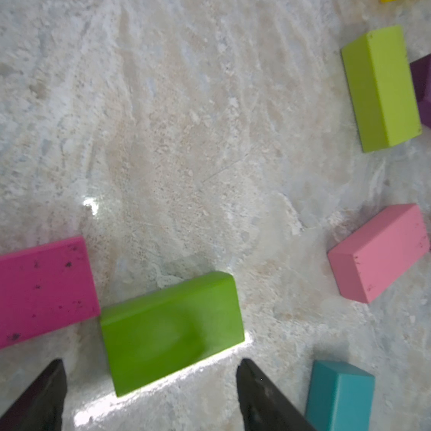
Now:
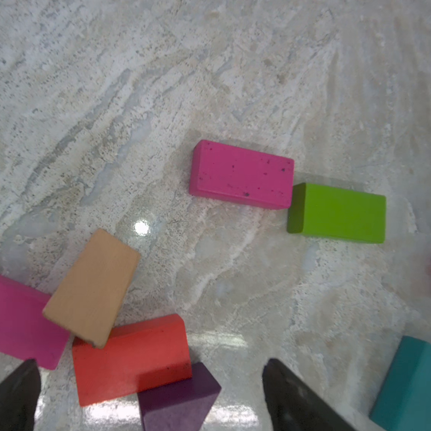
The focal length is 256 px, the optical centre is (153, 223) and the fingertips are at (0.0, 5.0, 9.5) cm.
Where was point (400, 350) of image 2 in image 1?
[313, 380]
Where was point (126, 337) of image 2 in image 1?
out of view
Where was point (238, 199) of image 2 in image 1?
[5, 346]
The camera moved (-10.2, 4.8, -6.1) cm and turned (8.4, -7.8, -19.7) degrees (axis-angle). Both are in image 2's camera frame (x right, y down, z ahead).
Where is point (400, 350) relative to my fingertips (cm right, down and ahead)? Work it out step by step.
In image 1: (313, 380)
Lens distortion: small
Without the rotation = (313, 380) rotated by (-8.4, 7.8, 19.7) degrees = (305, 521)
Shift in y = 521 - 350 = 171 px
Pixels from centre = 521 - 223 = 298 px
Depth = (focal length · move down - pixels from centre · move ahead) / shift = (256 · 4.8 - 298 · (-6.1)) / 171 = (1228.8 - (-1817.8)) / 171 = 3046.6 / 171 = 17.8 cm
Right of the camera ≈ 17.3 cm
Down from the camera ≈ 8.2 cm
Offset = (right, down, depth) - fingertips = (17.3, 8.2, 17.8) - (0.0, 5.0, 9.5) = (17.3, 3.2, 8.3) cm
Between the fingers? no
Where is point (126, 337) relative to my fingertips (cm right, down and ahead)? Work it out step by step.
In image 1: out of view, so can't triangulate
Estimated depth ≈ 13.5 cm
Right of the camera ≈ -1.4 cm
Down from the camera ≈ 5.6 cm
Offset = (right, down, depth) - fingertips = (-1.4, 5.6, 13.5) - (0.0, 5.0, 9.5) = (-1.4, 0.6, 4.0) cm
Between the fingers? no
